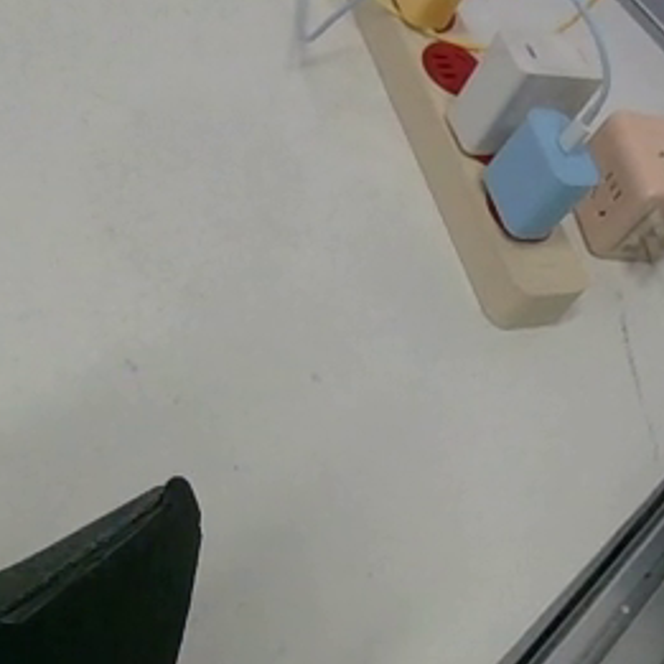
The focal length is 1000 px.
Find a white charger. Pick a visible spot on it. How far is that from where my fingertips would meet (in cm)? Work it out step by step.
Where the fingertips would meet: pixel (435, 514), depth ≈ 14.9 cm
White charger: pixel (525, 72), depth ≈ 44.5 cm
Forward = object depth − fingertip depth = 44.5 − 14.9 = 29.6 cm
Right of the fingertips ≈ 2.9 cm
Down from the fingertips ≈ -16.2 cm
Straight-line distance = √(forward² + right² + down²) = √(29.6² + 2.9² + (-16.2)²) = 33.9 cm
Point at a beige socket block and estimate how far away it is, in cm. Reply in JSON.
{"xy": [657, 192], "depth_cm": 50.6}
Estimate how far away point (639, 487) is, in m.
0.480
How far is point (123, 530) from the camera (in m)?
0.121
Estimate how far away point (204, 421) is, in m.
0.386
